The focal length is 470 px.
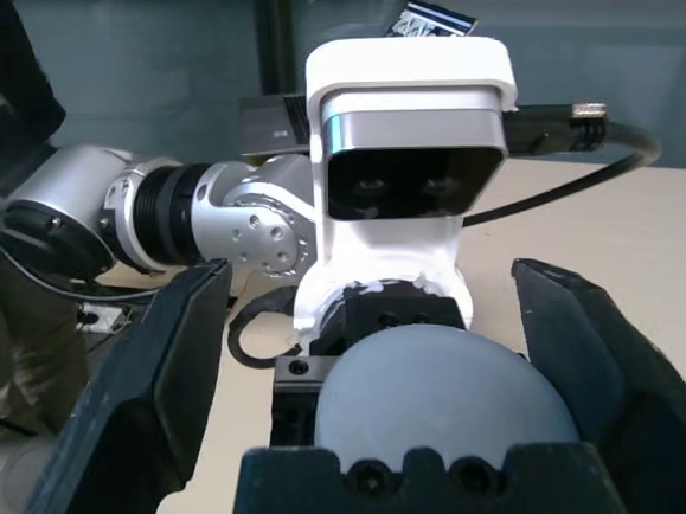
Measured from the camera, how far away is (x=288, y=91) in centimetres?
101.4

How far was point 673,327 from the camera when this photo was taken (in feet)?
1.290

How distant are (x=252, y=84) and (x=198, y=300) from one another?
3.356ft

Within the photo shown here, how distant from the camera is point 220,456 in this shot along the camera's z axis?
293mm

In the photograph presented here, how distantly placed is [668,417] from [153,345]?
8.7 centimetres

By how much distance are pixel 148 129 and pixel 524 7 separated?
34.50 inches

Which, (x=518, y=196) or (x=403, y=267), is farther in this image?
(x=518, y=196)

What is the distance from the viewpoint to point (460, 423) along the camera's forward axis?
92 millimetres

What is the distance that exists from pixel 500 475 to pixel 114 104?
124.9 cm

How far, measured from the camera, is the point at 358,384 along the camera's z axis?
10.3 cm

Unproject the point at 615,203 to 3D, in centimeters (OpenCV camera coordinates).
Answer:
(33.6, -6.6, 58.0)

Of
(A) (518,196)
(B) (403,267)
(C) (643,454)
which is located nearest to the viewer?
(C) (643,454)

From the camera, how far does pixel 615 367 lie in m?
0.082

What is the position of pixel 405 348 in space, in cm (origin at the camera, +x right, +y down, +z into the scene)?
(1.4, 2.2, 11.0)

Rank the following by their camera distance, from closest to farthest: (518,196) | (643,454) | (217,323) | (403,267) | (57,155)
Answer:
(643,454), (217,323), (403,267), (57,155), (518,196)

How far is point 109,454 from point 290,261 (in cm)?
17.6

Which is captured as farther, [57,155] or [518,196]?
[518,196]

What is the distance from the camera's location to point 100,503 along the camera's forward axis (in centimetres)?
6.7

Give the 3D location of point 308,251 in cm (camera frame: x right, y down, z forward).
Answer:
(-1.8, -0.3, 24.2)

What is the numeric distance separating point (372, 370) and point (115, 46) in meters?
1.158

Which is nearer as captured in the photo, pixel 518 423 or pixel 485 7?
pixel 518 423

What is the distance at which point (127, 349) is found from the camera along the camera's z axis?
0.275 feet

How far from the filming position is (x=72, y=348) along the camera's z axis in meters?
0.804
